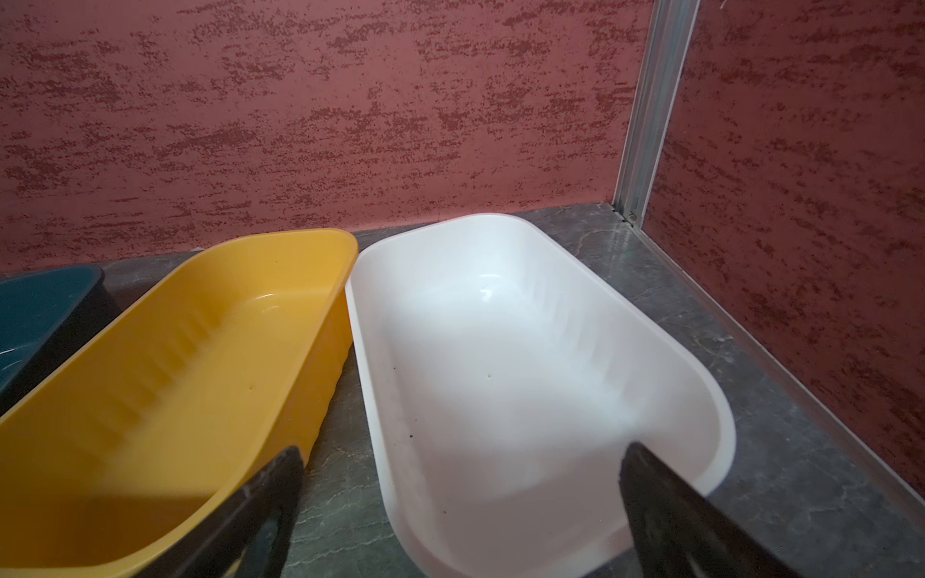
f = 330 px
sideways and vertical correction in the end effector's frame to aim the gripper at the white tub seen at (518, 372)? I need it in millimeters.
Right 50 mm and down 84 mm
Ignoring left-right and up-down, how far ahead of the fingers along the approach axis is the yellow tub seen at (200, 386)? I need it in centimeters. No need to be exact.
13 cm
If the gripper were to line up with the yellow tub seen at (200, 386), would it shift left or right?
Left
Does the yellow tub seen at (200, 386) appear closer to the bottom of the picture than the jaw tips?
No
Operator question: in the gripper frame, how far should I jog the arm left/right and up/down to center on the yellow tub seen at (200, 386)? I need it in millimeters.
Left 199 mm and down 97 mm
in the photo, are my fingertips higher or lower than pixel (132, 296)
Lower
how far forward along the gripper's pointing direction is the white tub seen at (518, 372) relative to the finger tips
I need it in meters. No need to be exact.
0.13 m
